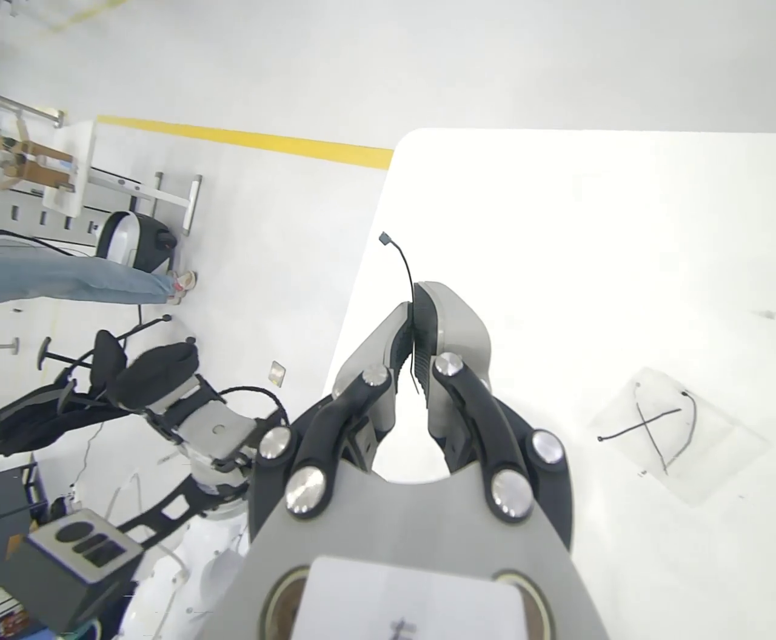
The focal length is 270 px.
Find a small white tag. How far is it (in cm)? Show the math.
Position in the image: (348, 600)
Opposite edges: (302, 598), (521, 598)
Span in the image = 521 − 302 = 219 px
Real span ≈ 3.6 cm
Distance from the camera = focal length × real span ÷ span in the image = 270 × 3.6 ÷ 219 = 4.4 cm
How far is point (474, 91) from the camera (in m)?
1.154
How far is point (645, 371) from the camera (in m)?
0.311
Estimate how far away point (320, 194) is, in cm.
154.8
